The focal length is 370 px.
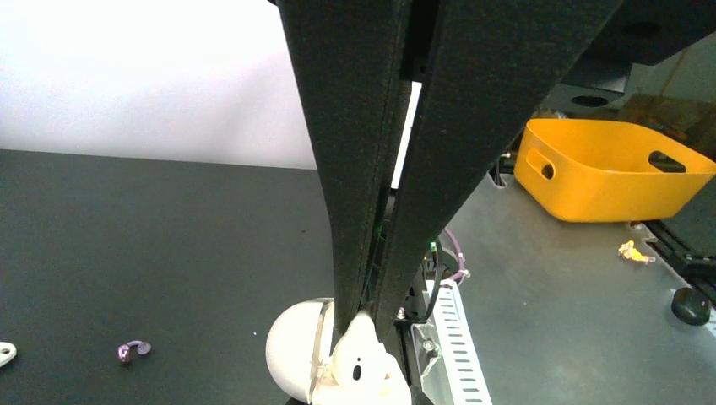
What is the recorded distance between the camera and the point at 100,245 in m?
0.498

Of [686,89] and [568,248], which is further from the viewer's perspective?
[686,89]

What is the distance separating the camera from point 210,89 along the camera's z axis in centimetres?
68.3

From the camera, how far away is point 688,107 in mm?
2730

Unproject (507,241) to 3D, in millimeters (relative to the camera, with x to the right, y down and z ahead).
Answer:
(240, 60, 602)

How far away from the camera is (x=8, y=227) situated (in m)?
0.507

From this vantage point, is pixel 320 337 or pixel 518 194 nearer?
pixel 320 337

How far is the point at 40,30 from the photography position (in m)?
0.614

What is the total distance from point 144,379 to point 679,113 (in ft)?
11.991

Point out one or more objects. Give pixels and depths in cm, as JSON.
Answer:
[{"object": "yellow bin", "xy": [608, 177], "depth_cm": 58.2}]

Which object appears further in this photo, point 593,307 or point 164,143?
point 164,143

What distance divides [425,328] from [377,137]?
0.430 m

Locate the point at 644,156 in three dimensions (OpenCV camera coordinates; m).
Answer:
(0.601, -0.104, 0.770)

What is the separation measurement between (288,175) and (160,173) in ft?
0.743

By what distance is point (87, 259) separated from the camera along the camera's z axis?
18.66 inches

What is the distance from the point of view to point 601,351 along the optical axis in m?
0.445

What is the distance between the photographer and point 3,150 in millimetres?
672

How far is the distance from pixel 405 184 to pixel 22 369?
0.465m
